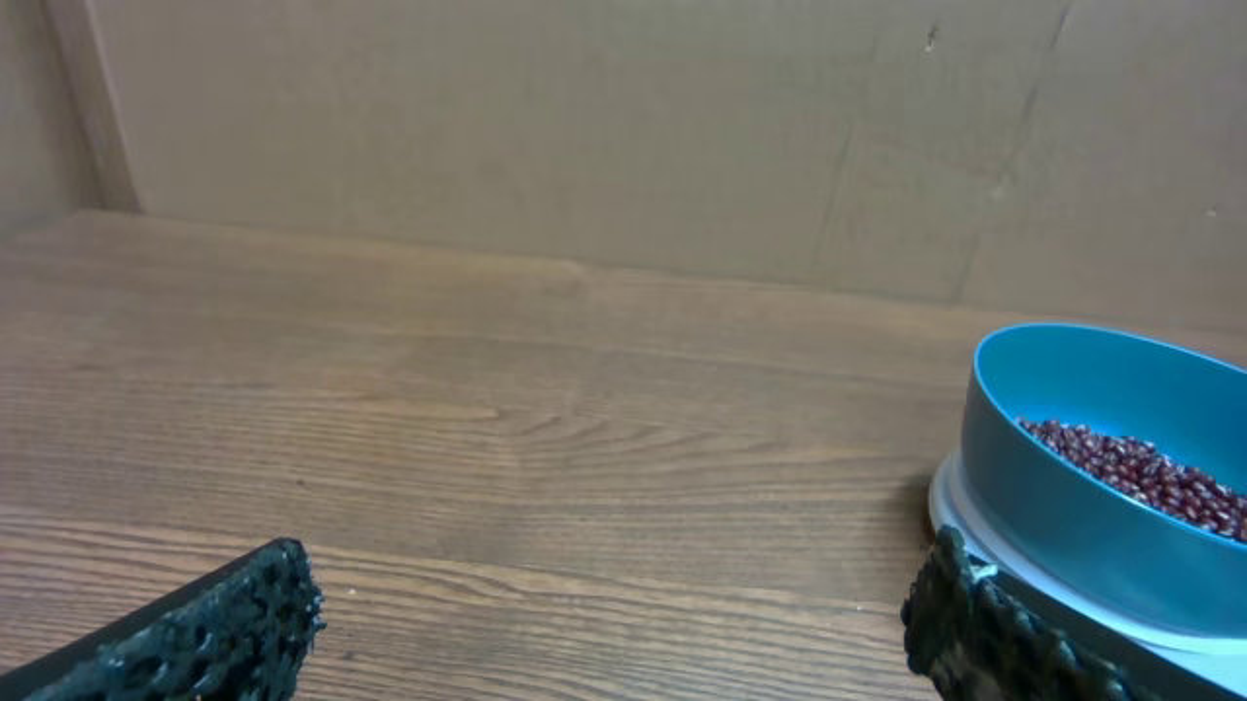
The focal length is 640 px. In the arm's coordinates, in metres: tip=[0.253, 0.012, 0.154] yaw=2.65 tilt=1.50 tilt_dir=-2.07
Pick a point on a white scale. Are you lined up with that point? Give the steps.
White scale: pixel (1210, 659)
Spot straight below the gripper: below the picture
Gap right in the picture ≈ 0.248 m
Gap up in the picture ≈ 0.088 m
Picture right, in the arm's axes = (cos(yaw), sin(yaw)) = (cos(2.65), sin(2.65)) = (-0.882, 0.472)
Picture up, in the arm's axes = (-sin(yaw), cos(yaw)) = (-0.472, -0.882)
Move = gap right * picture right + gap up * picture up = 0.248 * (-0.882, 0.472) + 0.088 * (-0.472, -0.882) = (-0.260, 0.039) m
Goal = tip + move = (0.253, 0.012) + (-0.260, 0.039) = (-0.007, 0.051) m
Length of the move = sqrt((-0.260)^2 + 0.039^2) = 0.263 m
Lined up (within 0.02 m)? 0.263 >= 0.02, so no
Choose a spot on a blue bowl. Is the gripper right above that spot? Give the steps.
Blue bowl: pixel (1101, 378)
Spot straight below the gripper: below the picture
Gap right in the picture ≈ 0.275 m
Gap up in the picture ≈ 0.228 m
Picture right, in the arm's axes = (cos(yaw), sin(yaw)) = (cos(2.65), sin(2.65)) = (-0.882, 0.472)
Picture up, in the arm's axes = (-sin(yaw), cos(yaw)) = (-0.472, -0.882)
Move = gap right * picture right + gap up * picture up = 0.275 * (-0.882, 0.472) + 0.228 * (-0.472, -0.882) = (-0.350, -0.071) m
Goal = tip + move = (0.253, 0.012) + (-0.350, -0.071) = (-0.097, -0.059) m
Length of the move = sqrt((-0.350)^2 + (-0.071)^2) = 0.357 m
Lined up (within 0.02 m)? 0.357 >= 0.02, so no
